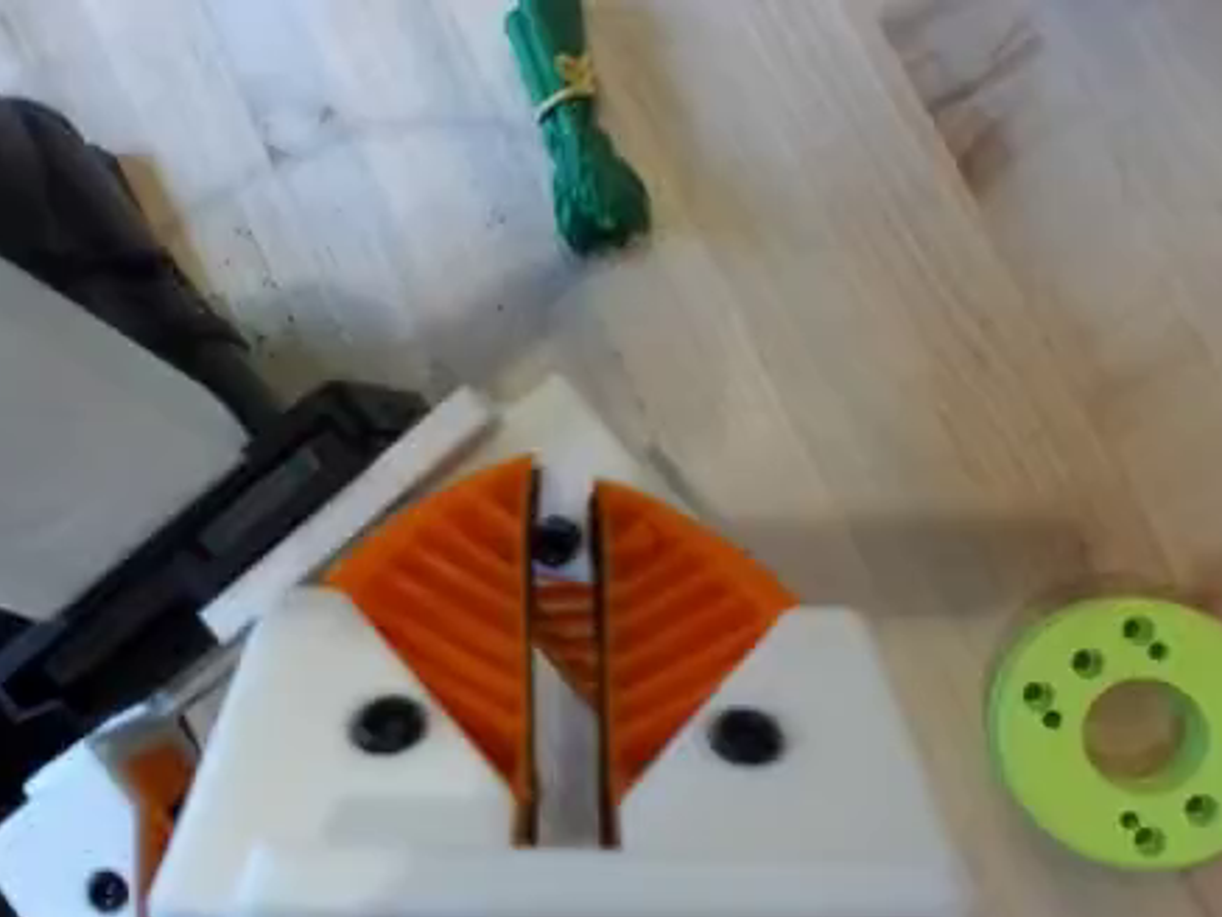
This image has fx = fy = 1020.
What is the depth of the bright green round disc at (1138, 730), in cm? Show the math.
Real size ≈ 8.7 cm
Opposite edges: (1138, 599), (1138, 868)
Size in the image = 868 - 599 = 269 px
Depth = focal length · real size / size in the image = 1020 · 8.7 / 269 = 33.0 cm
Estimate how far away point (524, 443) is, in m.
0.213
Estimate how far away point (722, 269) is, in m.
0.380
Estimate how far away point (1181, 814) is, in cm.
33.1
